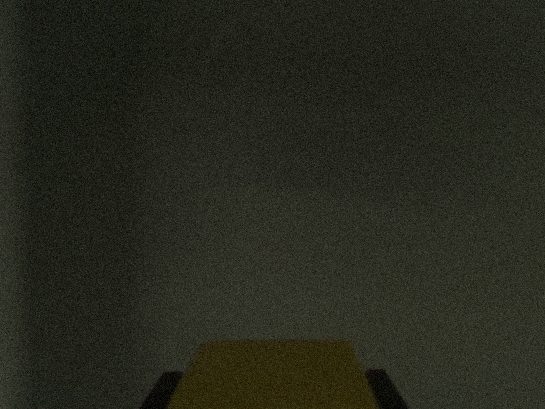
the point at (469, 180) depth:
294 mm
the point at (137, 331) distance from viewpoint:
298 mm
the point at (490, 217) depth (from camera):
296 mm
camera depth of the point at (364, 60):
287 mm
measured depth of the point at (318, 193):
294 mm
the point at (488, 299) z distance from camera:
300 mm
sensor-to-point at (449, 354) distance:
302 mm
